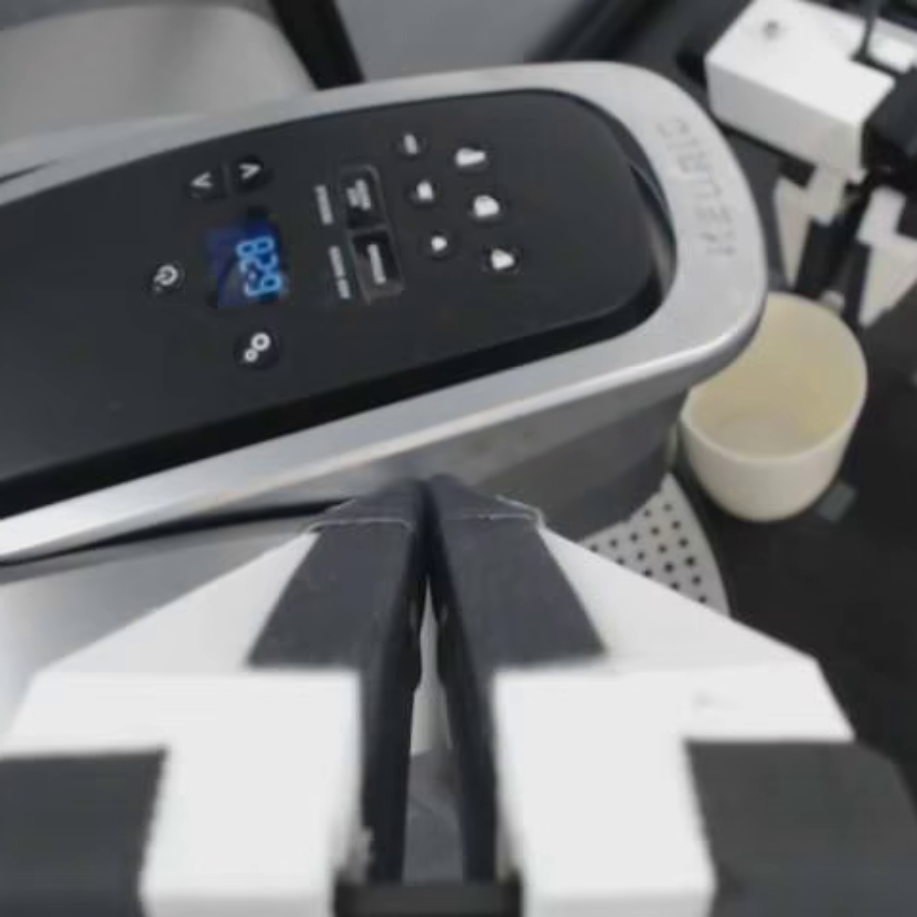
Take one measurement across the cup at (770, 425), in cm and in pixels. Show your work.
Real size ≈ 9.4 cm
Edges: (711, 498), (849, 329)
Size in the image = √((849 − 711)² + (498 − 329)²) = 218 px
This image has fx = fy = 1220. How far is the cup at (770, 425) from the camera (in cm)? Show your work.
Distance from the camera = focal length × real size / size in the image = 1220 × 9.4 / 218 = 52.6 cm
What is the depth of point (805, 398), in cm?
53.8
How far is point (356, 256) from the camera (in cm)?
28.4
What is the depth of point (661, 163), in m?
0.298
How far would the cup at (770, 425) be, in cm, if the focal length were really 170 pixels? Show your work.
Distance from the camera = focal length × real size / size in the image = 170 × 9.4 / 218 = 7.3 cm
